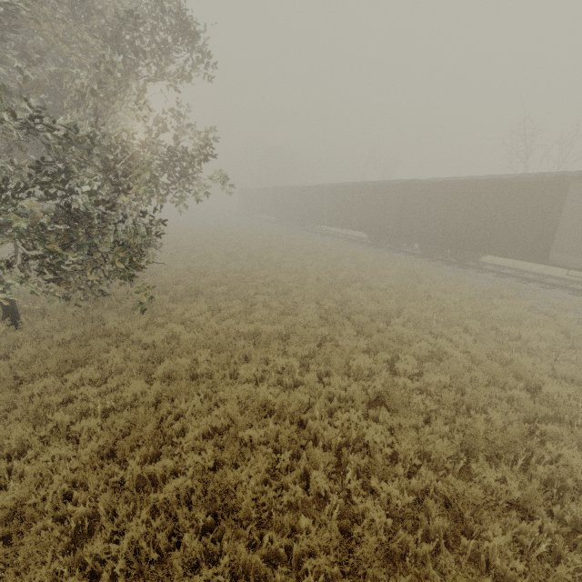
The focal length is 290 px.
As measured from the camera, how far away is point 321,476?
4.84 m

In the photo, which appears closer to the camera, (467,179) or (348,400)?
(348,400)

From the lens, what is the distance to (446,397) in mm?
6547

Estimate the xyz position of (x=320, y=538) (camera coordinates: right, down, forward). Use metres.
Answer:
(0.40, 3.38, 3.97)

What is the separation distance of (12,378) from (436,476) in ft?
32.6

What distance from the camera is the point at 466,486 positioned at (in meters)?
4.69

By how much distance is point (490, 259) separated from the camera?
18984 millimetres

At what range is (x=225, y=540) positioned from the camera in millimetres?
4000

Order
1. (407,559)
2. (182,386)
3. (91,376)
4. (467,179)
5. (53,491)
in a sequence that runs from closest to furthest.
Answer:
(407,559) < (53,491) < (182,386) < (91,376) < (467,179)

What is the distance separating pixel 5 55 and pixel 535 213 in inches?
760

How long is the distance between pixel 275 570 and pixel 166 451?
9.00 feet

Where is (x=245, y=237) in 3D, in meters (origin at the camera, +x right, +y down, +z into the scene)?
(-4.39, -5.08, 27.81)

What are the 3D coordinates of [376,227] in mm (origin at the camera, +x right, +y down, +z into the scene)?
(6469, -4758, 21906)

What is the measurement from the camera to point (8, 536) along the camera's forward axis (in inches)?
166

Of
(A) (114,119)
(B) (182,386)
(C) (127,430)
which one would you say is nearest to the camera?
(C) (127,430)

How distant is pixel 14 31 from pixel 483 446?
13.6 m

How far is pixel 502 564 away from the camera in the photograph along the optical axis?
12.3ft

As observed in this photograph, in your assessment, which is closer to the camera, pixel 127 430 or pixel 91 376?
pixel 127 430

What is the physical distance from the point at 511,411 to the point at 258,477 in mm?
5591

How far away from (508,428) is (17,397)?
10.3m

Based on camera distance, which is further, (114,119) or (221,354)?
(114,119)

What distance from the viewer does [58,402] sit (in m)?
6.48

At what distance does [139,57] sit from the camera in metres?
9.08
